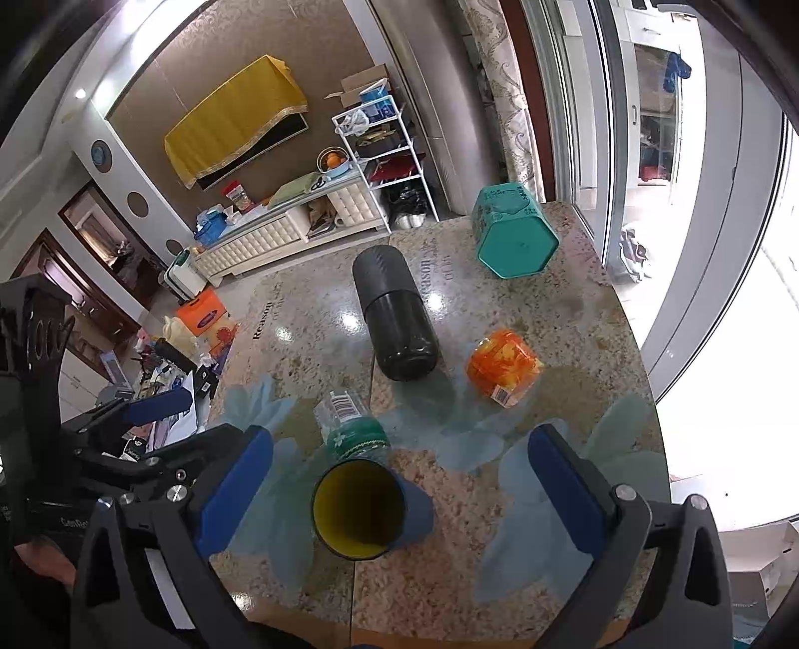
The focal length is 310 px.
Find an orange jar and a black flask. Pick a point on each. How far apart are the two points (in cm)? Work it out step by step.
Orange jar: pixel (503, 368), depth ≈ 26.5 cm
Black flask: pixel (398, 323), depth ≈ 33.1 cm
Gap across the image ≈ 10.5 cm
Depth gap = 33.1 - 26.5 = 6.6 cm
Straight-line distance = √(gap across the image² + depth gap²) = √(10.5² + 6.6²) = 12.4 cm
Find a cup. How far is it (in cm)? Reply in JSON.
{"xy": [367, 512], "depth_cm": 25.5}
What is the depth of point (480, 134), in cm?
126.5
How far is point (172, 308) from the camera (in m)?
2.777
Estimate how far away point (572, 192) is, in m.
1.342
